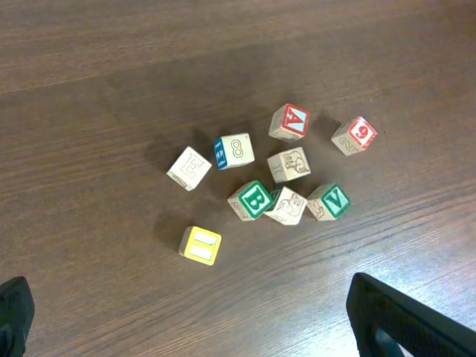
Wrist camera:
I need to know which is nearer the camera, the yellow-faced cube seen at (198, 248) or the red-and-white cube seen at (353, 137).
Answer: yellow-faced cube
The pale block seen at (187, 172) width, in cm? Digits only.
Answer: 3.0
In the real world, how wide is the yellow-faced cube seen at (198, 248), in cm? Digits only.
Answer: 3.5
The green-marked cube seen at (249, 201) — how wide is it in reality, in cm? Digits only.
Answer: 3.9
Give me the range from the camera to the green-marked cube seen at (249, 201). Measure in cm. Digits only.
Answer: 32.4
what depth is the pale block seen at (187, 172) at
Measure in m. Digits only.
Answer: 0.315
